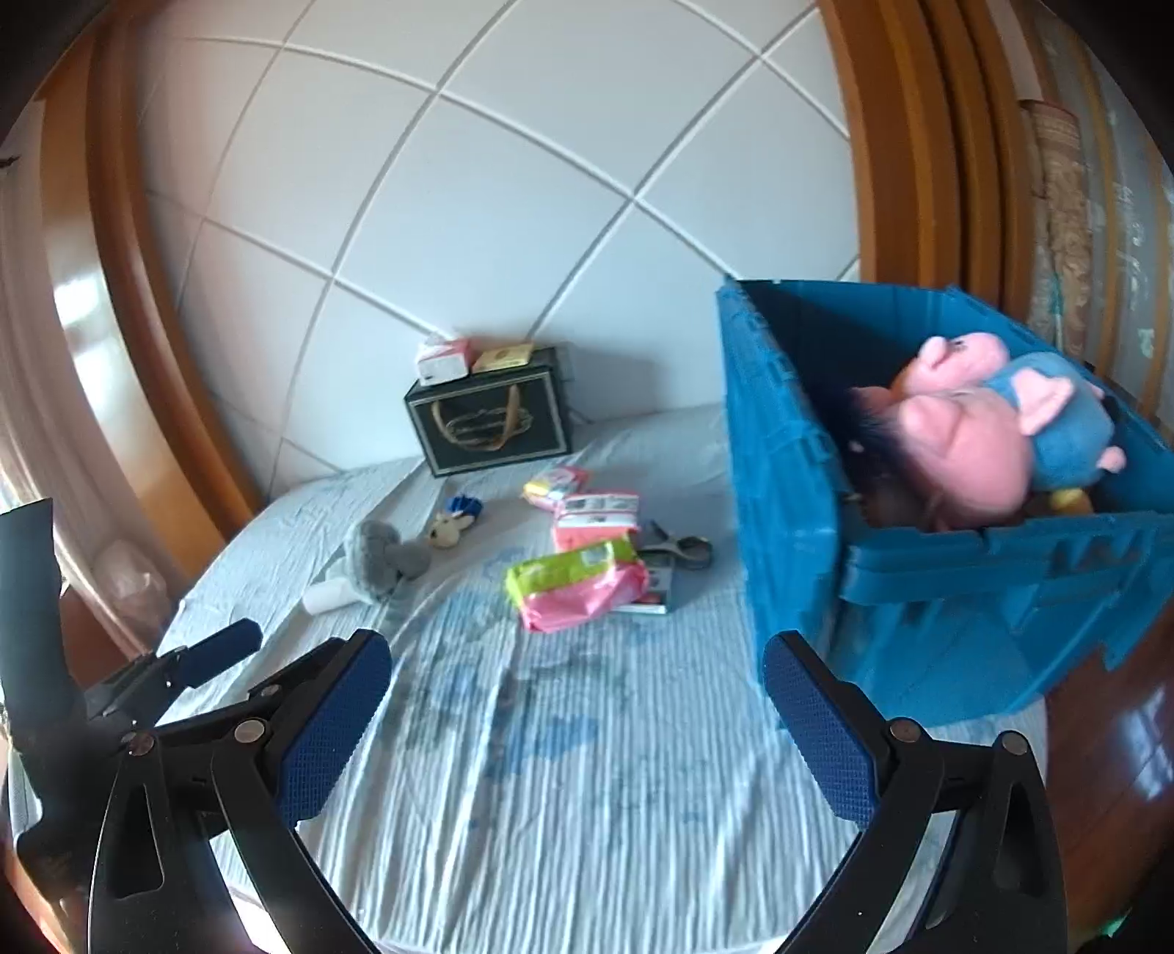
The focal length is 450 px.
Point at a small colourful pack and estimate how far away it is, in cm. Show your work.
Pixel: (556, 591)
Endpoints: (513, 604), (643, 565)
Apparent size = √((643 − 513)² + (604 − 565)²) = 136 px
Actual size ≈ 15.1 cm
Depth = focal length × actual size ÷ apparent size = 450 × 15.1 ÷ 136 = 50.0 cm
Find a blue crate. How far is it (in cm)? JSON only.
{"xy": [910, 614], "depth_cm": 17.7}
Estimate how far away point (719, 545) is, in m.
0.570
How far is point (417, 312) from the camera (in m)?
0.770
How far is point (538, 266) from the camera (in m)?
0.730
